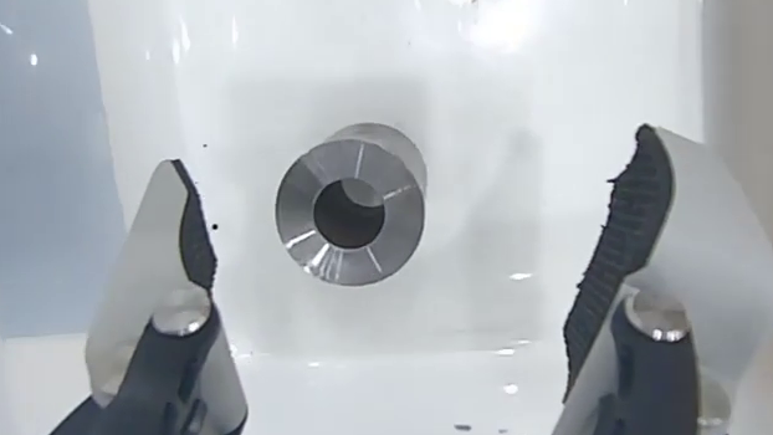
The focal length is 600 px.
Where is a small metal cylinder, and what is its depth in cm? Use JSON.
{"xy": [349, 204], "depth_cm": 15.0}
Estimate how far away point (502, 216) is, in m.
0.195
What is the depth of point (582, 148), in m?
0.190
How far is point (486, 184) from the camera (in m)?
0.194
